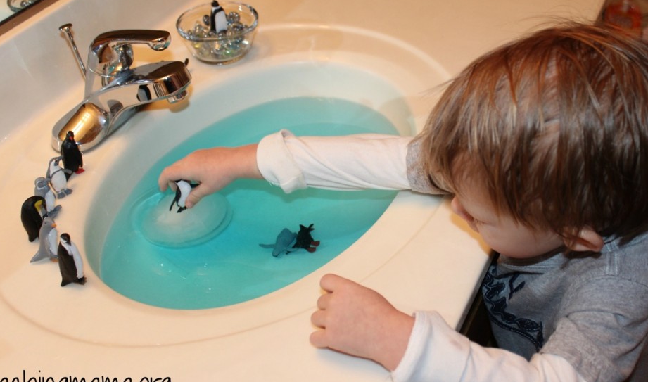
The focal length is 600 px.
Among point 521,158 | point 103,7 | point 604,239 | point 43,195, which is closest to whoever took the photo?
point 521,158

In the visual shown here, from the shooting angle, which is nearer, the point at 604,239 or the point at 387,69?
the point at 604,239

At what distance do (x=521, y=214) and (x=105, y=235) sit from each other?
1.61 feet

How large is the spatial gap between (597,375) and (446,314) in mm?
136

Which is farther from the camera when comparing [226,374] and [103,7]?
[103,7]

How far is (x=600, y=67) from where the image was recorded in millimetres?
479

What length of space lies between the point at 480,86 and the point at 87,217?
1.55 ft

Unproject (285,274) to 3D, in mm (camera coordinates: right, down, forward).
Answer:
(-47, 100, 723)

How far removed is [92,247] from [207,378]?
27 centimetres

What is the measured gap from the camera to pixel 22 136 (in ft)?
2.55

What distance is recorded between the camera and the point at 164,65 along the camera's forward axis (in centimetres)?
75

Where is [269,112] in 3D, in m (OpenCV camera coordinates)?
(-0.08, -0.12, 0.91)

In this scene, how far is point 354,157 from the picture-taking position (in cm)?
71

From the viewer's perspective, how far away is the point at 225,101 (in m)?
0.89

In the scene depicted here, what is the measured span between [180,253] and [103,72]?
246 millimetres

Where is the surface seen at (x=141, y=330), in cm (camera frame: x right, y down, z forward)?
(-17, 13, 56)

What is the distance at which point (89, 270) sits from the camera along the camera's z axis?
0.63m

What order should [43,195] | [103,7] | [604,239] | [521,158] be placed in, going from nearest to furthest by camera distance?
[521,158] → [604,239] → [43,195] → [103,7]

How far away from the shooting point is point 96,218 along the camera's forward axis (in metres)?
0.73

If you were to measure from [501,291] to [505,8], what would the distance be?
44 centimetres

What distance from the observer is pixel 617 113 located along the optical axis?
47 centimetres

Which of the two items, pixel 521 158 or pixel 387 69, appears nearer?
pixel 521 158

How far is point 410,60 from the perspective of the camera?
0.85 meters
